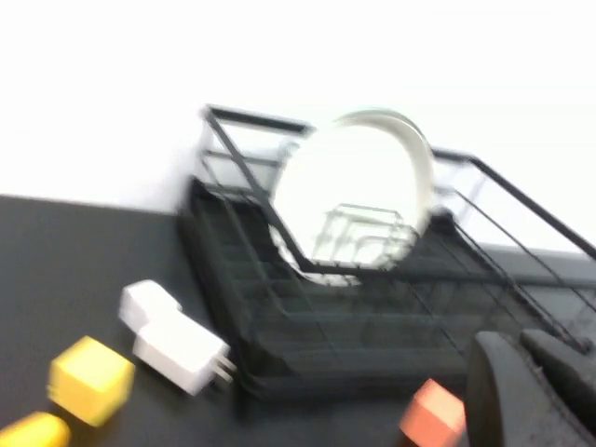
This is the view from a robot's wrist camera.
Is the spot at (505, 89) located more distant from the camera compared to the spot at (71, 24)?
yes
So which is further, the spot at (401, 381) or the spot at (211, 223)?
the spot at (211, 223)
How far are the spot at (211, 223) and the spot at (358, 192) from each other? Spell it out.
eighteen centimetres
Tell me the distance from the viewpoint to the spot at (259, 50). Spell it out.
sixty-four centimetres
